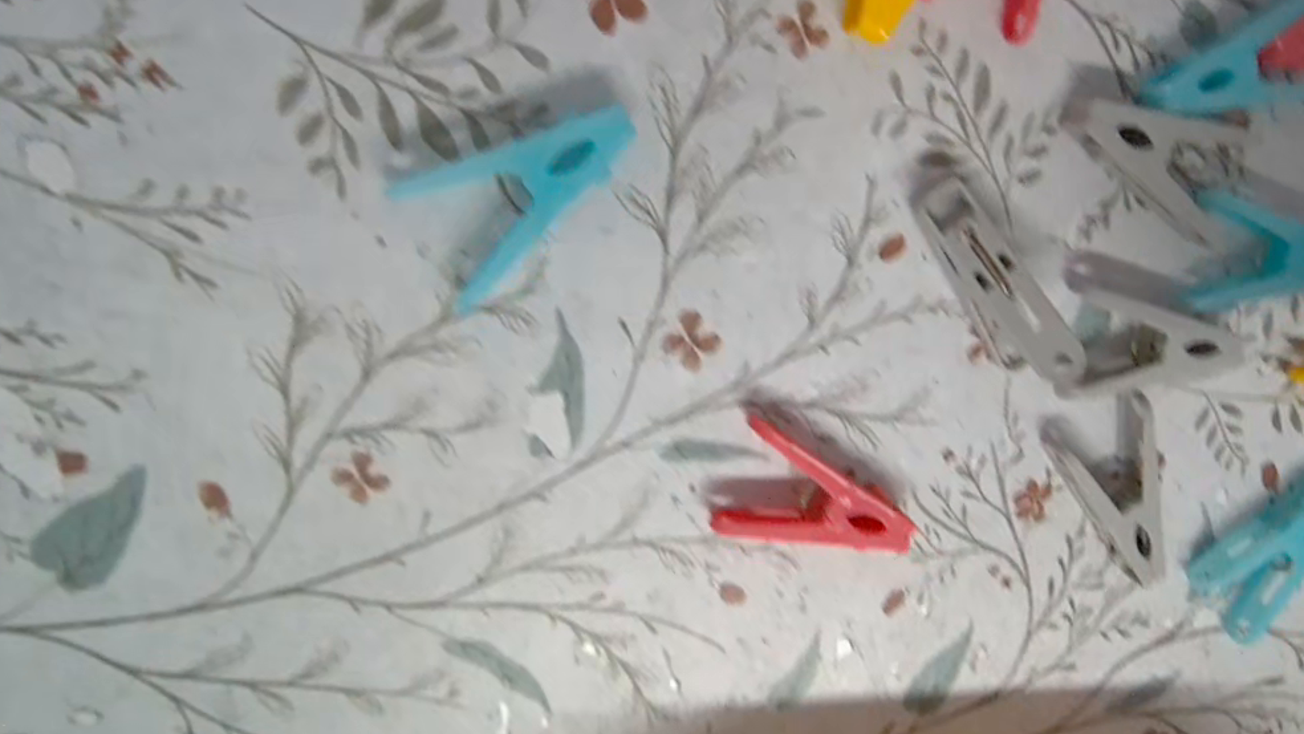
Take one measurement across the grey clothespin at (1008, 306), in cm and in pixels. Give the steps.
True size ≈ 6.3 cm
Opposite edges: (924, 187), (1064, 385)
Size in the image = sqrt((1064 - 924)^2 + (385 - 187)^2) = 242 px
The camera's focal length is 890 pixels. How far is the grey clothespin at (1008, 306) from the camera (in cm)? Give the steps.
Depth = focal length * true size / size in the image = 890 * 6.3 / 242 = 23.2 cm
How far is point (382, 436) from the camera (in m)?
0.21
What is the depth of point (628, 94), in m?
0.21
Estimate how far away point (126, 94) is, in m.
0.18
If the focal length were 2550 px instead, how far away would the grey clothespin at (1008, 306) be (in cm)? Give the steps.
Depth = focal length * true size / size in the image = 2550 * 6.3 / 242 = 66.4 cm
